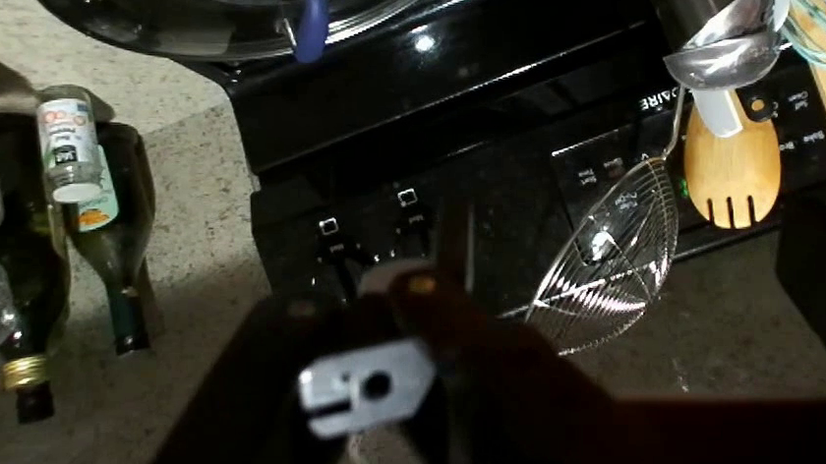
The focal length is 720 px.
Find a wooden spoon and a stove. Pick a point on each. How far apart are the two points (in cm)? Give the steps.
Wooden spoon: at (729, 162), depth ≈ 45.8 cm
Stove: at (489, 101), depth ≈ 63.2 cm
Offset across the image ≈ 16.1 cm
Depth offset = 63.2 − 45.8 = 17.4 cm
Straight-line distance = √(offset across the image² + depth offset²) = √(16.1² + 17.4²) = 23.7 cm
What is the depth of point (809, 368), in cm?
60.4
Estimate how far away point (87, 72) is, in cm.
66.9
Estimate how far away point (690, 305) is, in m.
0.635
